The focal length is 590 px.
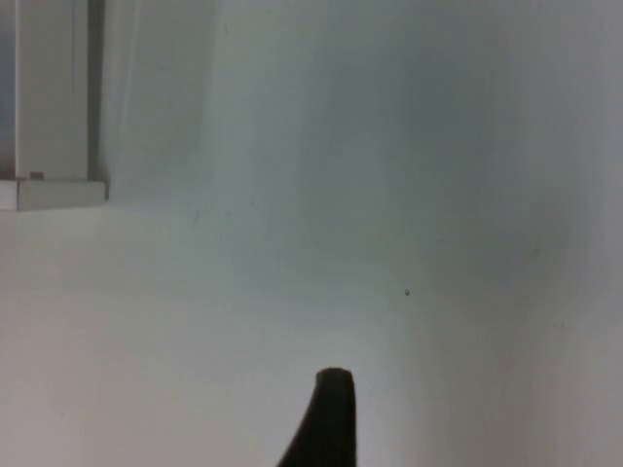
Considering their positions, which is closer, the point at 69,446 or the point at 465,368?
the point at 465,368

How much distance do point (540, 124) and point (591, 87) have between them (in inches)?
1.15

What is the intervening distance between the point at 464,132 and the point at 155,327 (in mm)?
185

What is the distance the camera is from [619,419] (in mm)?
284

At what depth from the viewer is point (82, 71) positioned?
287 mm

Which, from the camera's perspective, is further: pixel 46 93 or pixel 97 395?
pixel 97 395

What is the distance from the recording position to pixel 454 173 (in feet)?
0.965

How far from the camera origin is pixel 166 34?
31.1 cm

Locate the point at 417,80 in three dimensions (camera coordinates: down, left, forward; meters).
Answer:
(-0.085, -0.053, 0.297)

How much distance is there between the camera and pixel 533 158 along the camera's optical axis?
0.290 meters

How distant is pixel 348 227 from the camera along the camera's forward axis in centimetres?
29.9

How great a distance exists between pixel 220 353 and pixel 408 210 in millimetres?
120

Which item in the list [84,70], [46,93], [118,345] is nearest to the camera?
[46,93]

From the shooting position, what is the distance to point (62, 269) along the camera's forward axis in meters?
0.314

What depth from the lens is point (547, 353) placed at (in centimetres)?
28.8

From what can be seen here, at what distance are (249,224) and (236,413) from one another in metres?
0.097

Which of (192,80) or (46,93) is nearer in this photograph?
(46,93)

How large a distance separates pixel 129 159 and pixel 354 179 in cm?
11.8

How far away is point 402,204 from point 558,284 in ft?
0.274

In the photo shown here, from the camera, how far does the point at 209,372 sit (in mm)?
305

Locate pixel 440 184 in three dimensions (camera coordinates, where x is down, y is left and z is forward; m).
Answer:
(-0.033, -0.065, 0.295)

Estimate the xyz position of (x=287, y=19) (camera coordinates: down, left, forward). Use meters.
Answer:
(-0.118, 0.012, 0.305)

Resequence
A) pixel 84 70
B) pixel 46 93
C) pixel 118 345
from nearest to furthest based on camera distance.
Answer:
pixel 46 93 < pixel 84 70 < pixel 118 345
